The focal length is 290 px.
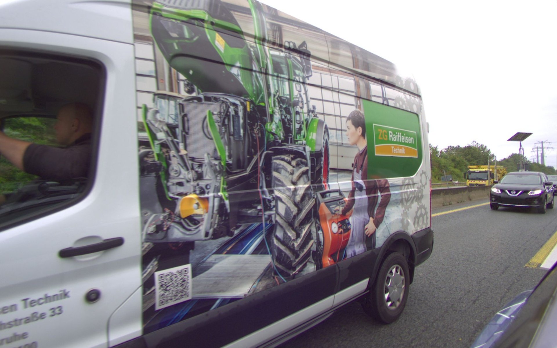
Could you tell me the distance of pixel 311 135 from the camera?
2.00 meters

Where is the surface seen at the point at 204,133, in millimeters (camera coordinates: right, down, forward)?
(-361, -183, 1473)

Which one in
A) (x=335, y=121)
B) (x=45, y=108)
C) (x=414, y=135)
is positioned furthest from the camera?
(x=414, y=135)

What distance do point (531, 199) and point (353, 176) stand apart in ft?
42.8

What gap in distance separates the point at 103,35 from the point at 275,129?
1009mm

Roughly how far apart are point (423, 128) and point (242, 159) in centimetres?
263

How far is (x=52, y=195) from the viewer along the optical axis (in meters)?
1.26

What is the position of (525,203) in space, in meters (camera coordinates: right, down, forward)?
(10.04, 1.27, 11.55)

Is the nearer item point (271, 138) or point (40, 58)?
point (40, 58)

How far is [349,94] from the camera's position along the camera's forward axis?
255cm

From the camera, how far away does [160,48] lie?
1516 millimetres

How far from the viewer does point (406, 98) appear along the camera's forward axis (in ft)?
10.5

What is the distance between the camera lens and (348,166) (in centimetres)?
242

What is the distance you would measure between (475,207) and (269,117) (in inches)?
560

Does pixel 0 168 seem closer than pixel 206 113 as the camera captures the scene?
Yes

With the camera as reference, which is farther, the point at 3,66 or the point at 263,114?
the point at 263,114

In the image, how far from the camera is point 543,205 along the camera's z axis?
11261 mm

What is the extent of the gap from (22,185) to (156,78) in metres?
0.72

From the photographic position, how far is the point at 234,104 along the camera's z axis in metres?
1.79

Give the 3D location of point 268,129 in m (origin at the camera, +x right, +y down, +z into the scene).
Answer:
(-0.04, -0.24, 1.75)

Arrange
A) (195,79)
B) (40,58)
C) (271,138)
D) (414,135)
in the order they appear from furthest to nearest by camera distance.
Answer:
(414,135), (271,138), (195,79), (40,58)

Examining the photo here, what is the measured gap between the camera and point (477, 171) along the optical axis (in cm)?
3506

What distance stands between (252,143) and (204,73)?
0.49m
